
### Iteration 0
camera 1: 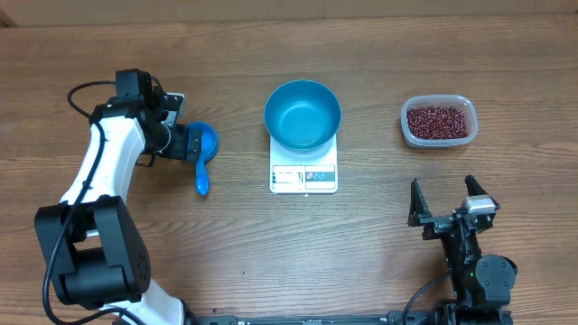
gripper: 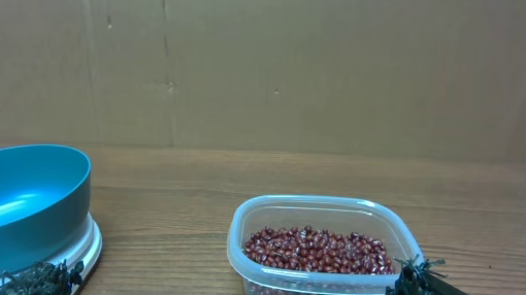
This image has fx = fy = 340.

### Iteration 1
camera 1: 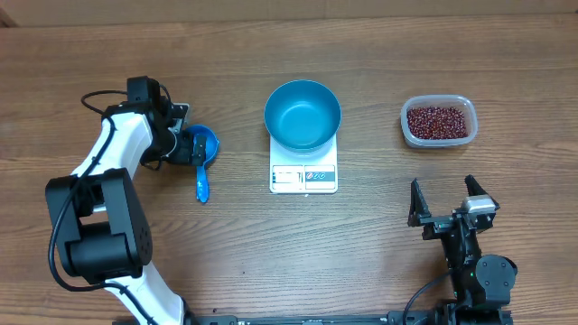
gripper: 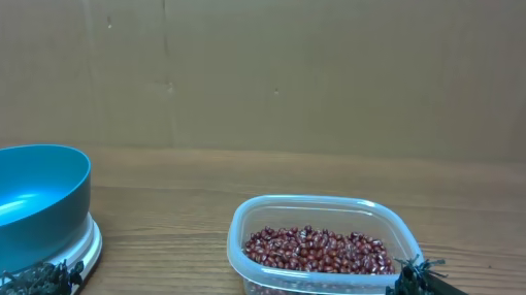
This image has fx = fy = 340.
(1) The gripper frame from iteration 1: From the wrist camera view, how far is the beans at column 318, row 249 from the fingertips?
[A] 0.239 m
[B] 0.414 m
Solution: A
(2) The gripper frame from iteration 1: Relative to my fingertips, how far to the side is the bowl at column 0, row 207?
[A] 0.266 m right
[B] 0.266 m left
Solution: B
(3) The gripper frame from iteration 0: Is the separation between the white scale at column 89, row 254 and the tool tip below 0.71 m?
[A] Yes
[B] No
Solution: A
